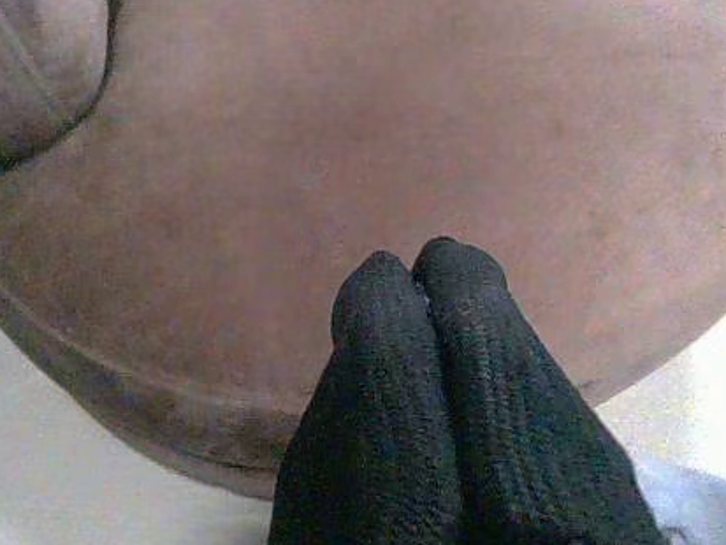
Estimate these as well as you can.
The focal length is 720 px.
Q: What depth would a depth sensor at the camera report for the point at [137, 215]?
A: 44.0cm
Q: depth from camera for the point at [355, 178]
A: 44.9cm
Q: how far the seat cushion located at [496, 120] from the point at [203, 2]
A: 24.5cm
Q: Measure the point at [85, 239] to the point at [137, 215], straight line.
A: 3.5cm
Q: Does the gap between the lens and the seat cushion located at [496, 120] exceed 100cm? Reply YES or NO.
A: NO
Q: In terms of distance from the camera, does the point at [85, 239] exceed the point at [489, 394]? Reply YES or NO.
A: YES
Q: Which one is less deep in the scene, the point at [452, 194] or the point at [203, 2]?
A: The point at [452, 194]
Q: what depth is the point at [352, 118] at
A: 47.0cm
